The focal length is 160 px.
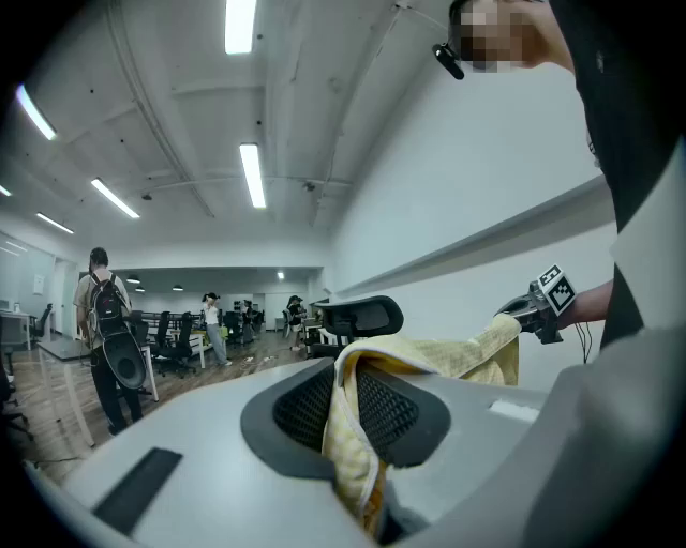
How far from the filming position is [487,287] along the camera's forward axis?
800 millimetres

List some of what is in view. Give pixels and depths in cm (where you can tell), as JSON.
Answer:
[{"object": "backpack", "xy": [106, 333]}, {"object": "chair", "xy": [358, 316], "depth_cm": 58.1}, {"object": "cloth", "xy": [354, 448]}]

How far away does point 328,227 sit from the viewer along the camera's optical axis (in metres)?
3.951

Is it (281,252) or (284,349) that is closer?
(281,252)

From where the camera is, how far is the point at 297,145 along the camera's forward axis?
1.864m

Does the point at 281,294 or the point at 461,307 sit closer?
the point at 461,307

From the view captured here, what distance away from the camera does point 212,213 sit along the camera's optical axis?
311.7 cm

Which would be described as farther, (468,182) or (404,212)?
(404,212)

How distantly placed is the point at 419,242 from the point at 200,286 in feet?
21.638

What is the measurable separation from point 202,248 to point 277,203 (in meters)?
2.088

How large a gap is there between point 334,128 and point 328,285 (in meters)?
2.978

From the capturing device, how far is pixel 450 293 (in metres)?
1.074

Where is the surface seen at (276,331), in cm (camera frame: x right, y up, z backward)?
(-239.0, -208.1, -543.9)

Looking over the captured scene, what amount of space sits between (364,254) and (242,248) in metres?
2.863

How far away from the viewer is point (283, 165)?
7.164 ft

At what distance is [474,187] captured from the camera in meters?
0.713

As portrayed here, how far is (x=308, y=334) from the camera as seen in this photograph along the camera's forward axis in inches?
156.97

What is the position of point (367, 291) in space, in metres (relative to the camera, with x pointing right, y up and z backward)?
(0.381, -0.273, -2.451)
